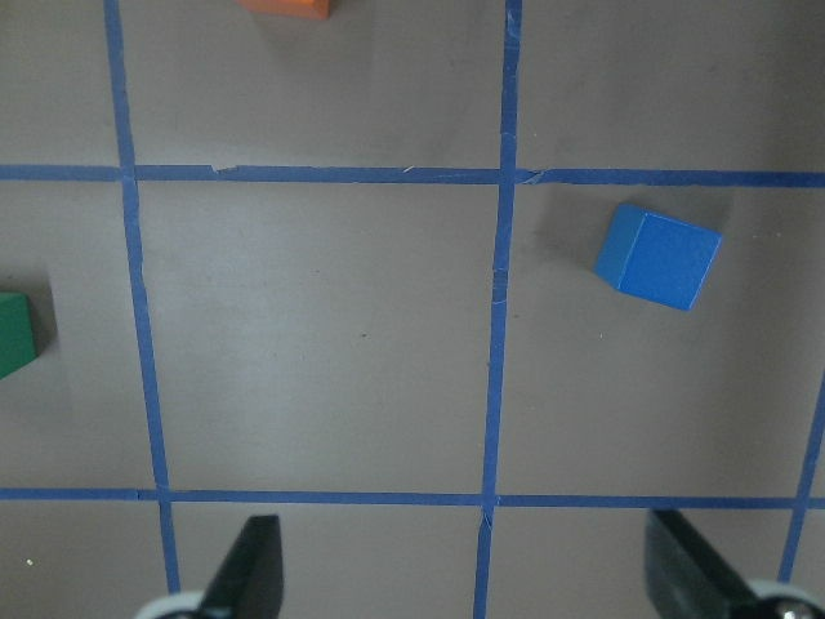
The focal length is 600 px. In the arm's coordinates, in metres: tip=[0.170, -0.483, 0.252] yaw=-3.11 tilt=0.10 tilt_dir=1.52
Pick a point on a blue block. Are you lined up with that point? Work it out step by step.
Blue block: at (658, 257)
Going straight down, the gripper lands at: (436, 314)
Error right in the picture ≈ 0.128 m
Error up in the picture ≈ 0.044 m
Picture right, in the arm's axes = (cos(yaw), sin(yaw)) = (cos(-3.11), sin(-3.11)) = (-1.000, -0.032)
Picture up, in the arm's axes = (-sin(yaw), cos(yaw)) = (0.032, -1.000)
Move = error right · picture right + error up · picture up = 0.128 · (-1.000, -0.032) + 0.044 · (0.032, -1.000) = (-0.127, -0.048) m
Goal = tip + move = (0.170, -0.483) + (-0.127, -0.048) = (0.043, -0.531) m
Distance to move = √((-0.127)² + (-0.048)²) = 0.136 m
Lined up (within 0.02 m)? 0.136 ≥ 0.02, so no
